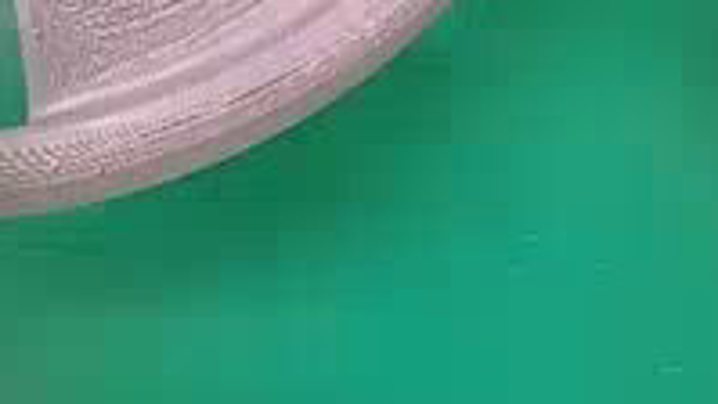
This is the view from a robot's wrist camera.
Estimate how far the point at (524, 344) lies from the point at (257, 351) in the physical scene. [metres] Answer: Approximately 0.084m.
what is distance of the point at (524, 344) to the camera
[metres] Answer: Approximately 0.245m.
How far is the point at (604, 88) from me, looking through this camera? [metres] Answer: Approximately 0.251m.
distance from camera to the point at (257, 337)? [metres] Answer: Approximately 0.216m.
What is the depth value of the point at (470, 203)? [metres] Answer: Approximately 0.237m.
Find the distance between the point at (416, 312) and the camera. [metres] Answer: Approximately 0.232m.
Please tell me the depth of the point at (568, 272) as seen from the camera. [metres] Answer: Approximately 0.250m.
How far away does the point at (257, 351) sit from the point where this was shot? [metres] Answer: Approximately 0.216m.
